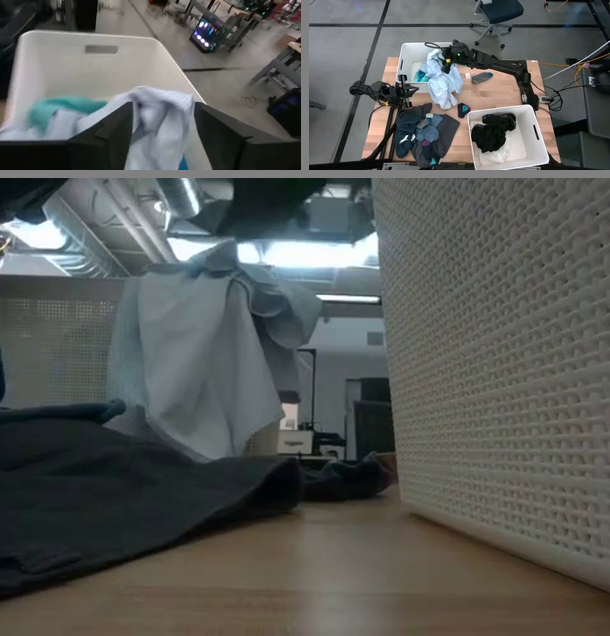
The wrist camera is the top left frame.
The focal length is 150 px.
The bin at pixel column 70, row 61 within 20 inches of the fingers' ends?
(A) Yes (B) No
(A) Yes

